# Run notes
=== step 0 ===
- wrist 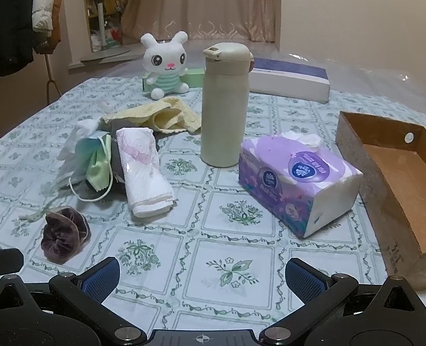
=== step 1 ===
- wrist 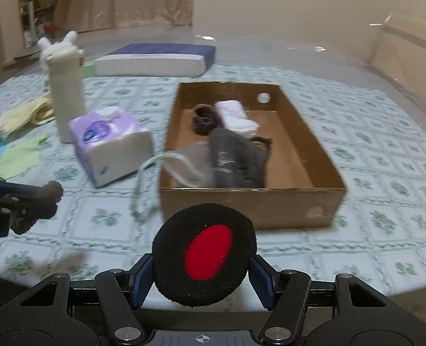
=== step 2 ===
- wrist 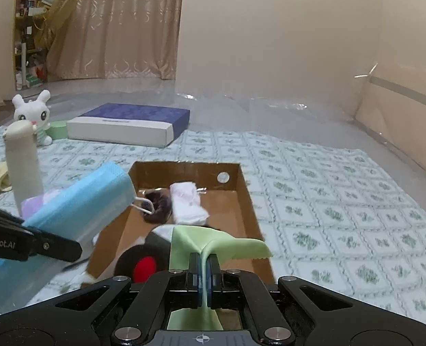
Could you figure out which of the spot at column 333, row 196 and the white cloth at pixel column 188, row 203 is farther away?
The spot at column 333, row 196

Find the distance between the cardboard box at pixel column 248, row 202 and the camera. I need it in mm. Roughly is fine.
422 millimetres

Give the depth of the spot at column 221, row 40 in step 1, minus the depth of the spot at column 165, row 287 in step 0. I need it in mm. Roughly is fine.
1036 millimetres

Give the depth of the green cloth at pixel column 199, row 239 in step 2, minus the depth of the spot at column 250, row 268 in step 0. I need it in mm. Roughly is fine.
-94 millimetres

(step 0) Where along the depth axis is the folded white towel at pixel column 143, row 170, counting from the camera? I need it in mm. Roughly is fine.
305 millimetres

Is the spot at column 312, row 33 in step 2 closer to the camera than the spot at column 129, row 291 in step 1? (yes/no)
No

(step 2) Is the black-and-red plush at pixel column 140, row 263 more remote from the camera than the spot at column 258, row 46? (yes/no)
No

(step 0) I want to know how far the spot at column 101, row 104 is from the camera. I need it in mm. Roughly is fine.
650 millimetres

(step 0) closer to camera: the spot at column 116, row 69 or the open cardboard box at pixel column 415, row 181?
The open cardboard box at pixel column 415, row 181

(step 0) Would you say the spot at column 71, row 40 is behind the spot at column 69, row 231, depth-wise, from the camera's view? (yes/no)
Yes

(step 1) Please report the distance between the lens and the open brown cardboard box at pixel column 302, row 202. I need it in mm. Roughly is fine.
270 millimetres

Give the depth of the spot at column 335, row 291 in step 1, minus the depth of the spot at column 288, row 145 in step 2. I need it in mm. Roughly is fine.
-756 millimetres

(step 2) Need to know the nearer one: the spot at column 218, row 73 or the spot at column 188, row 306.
The spot at column 188, row 306

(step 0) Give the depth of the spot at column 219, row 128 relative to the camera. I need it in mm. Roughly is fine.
364 millimetres

